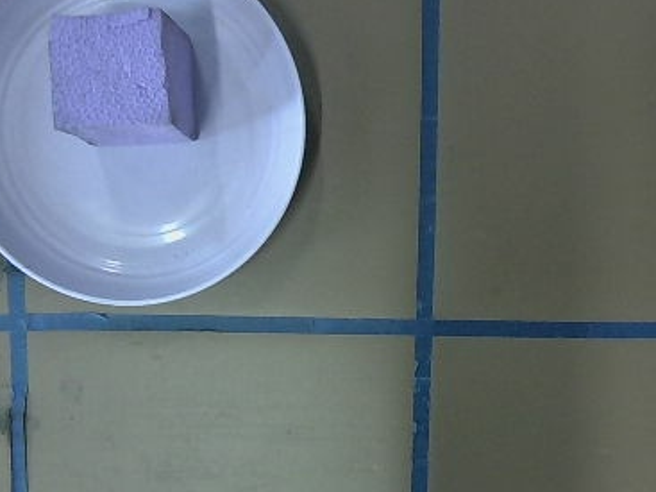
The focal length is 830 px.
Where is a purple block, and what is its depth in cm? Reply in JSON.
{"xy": [124, 83], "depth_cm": 41.4}
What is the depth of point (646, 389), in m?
0.49
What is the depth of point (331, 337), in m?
0.49
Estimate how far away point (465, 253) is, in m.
0.49
